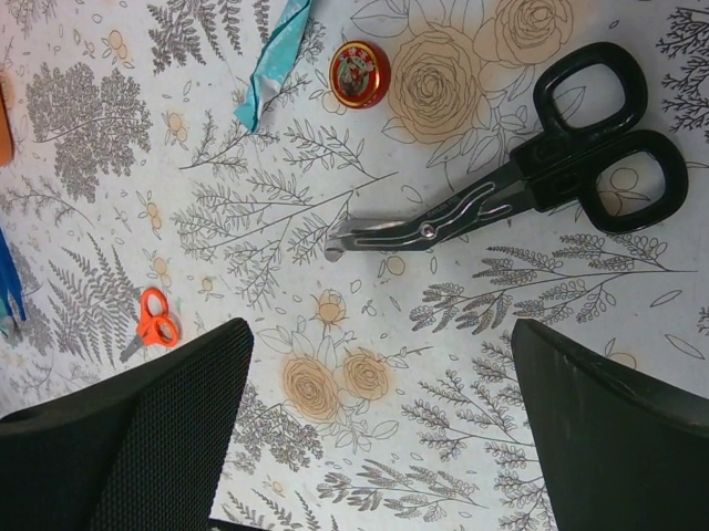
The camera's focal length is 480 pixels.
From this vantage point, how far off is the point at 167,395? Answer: 9.6 centimeters
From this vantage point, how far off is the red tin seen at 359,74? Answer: 19.1 centimeters
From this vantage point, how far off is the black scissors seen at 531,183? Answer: 16.7 centimeters
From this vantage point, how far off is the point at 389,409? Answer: 24.2 centimeters
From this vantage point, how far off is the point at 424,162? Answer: 19.4 centimeters
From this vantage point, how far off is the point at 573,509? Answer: 10.1 centimeters
